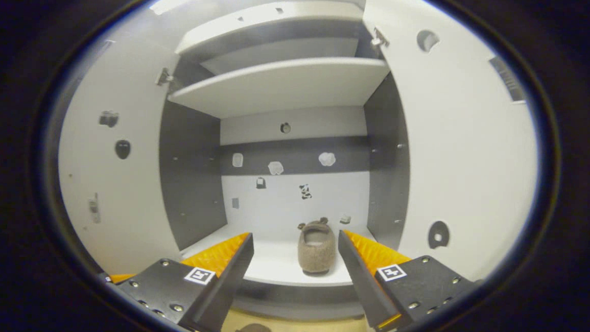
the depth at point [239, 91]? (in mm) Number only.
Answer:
348
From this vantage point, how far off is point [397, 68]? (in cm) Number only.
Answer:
17.1
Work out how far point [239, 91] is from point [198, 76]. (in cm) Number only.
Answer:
19.7
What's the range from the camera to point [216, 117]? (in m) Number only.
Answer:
0.521
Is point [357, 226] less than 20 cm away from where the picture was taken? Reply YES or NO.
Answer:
NO
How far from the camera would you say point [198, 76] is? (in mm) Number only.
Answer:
372
